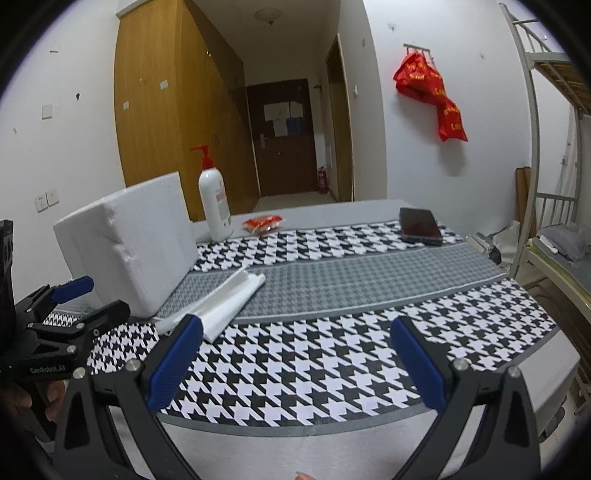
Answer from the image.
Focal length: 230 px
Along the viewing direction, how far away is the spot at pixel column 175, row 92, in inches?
The spot at pixel column 175, row 92 sits about 41.7 in away.
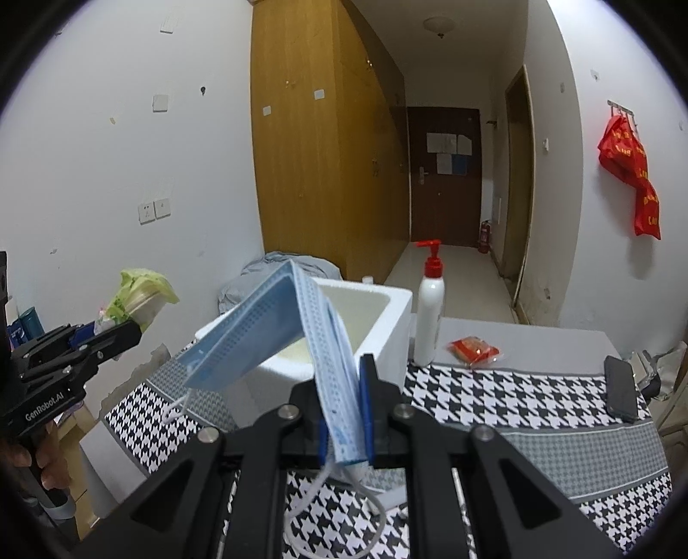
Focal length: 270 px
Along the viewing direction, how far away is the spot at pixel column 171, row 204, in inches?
The spot at pixel column 171, row 204 sits about 39.4 in away.
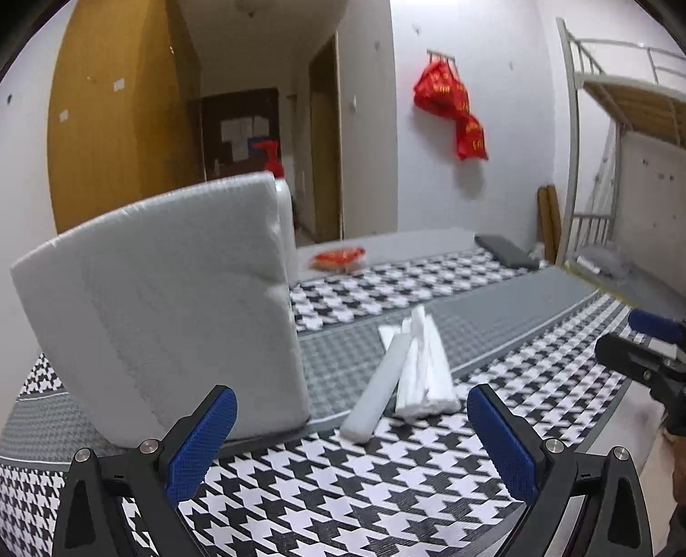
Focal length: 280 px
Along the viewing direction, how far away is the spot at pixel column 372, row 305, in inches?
The spot at pixel column 372, row 305 sits about 12.9 in away.
